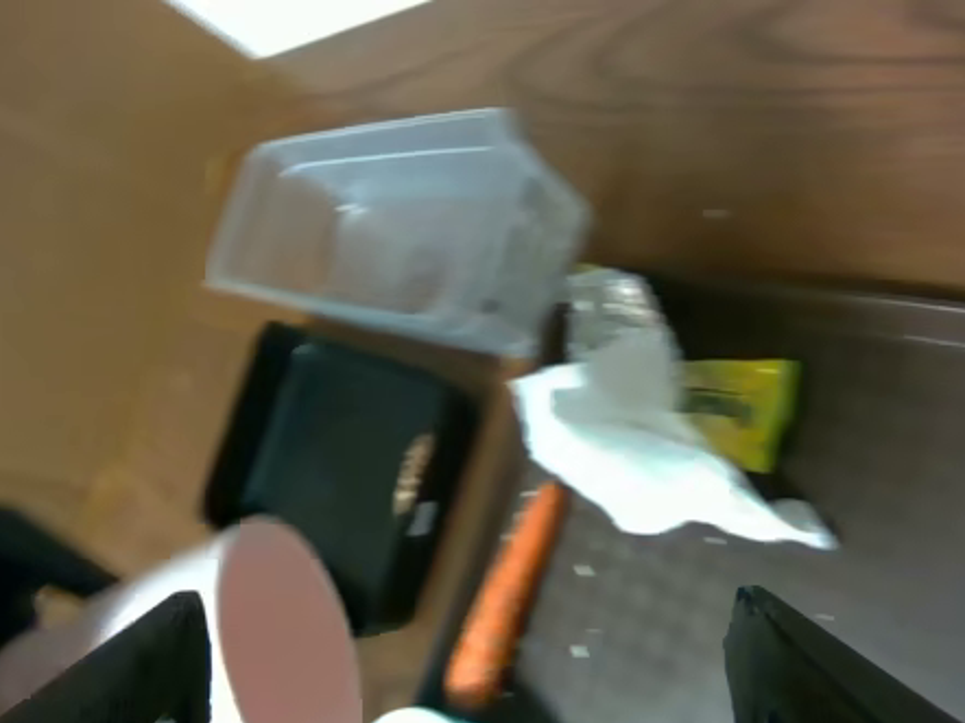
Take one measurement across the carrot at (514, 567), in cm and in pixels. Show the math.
Real size ≈ 13.4 cm
Edges: (461, 707), (547, 483)
Apparent size = √((547 - 461)² + (707 - 483)²) = 240 px
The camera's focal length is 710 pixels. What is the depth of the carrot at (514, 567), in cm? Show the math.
Distance = focal length · real size / apparent size = 710 · 13.4 / 240 = 39.6 cm
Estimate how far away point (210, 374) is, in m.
0.772
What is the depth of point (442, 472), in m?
0.457
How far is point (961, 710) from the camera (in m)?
0.262
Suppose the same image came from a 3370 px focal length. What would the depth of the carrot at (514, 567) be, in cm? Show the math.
Distance = focal length · real size / apparent size = 3370 · 13.4 / 240 = 188.2 cm
